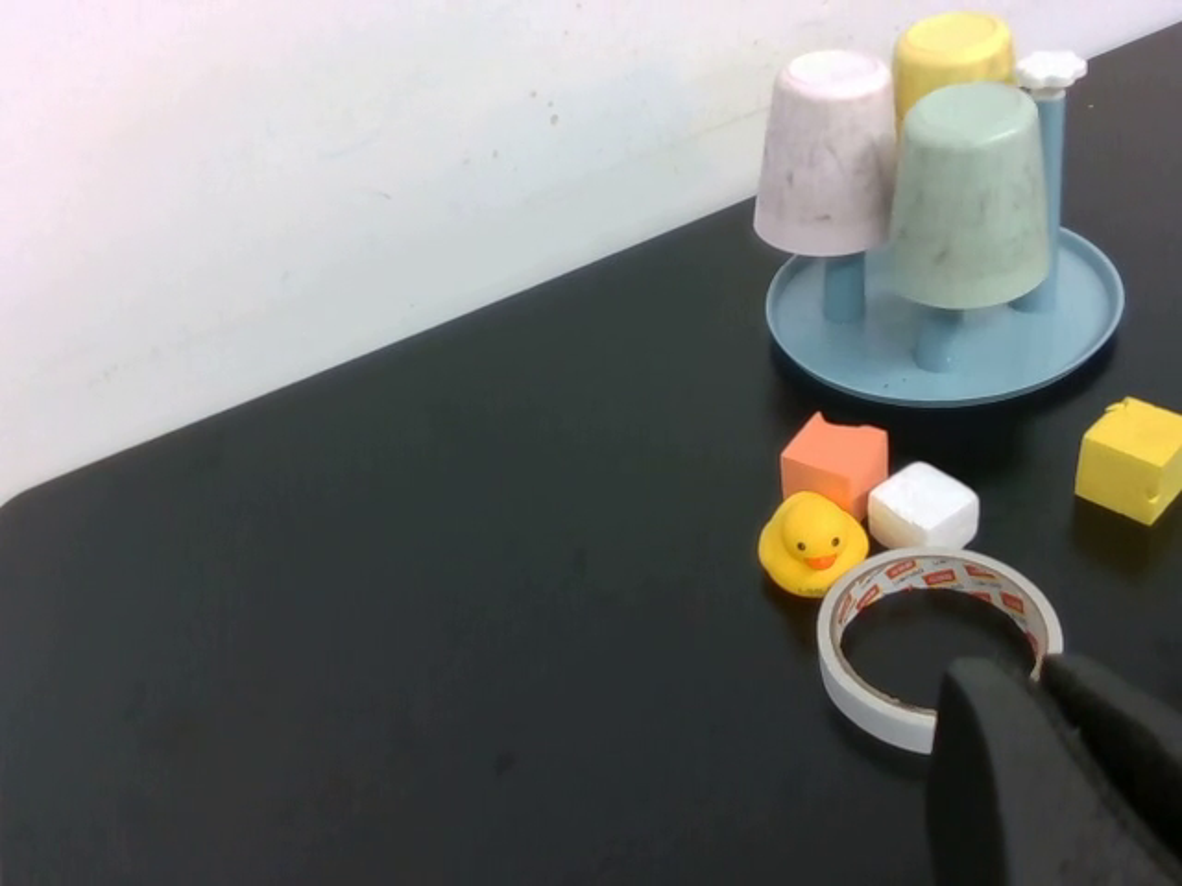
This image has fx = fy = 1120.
In top-left-origin pixel coordinates, is the y of the mint-green cup minus the y of the white cube located at x=920, y=508 negative or positive?
Answer:
negative
Pushing it away from the image centre, which direction does the white cube located at x=920, y=508 go: right or left?
Answer:
right
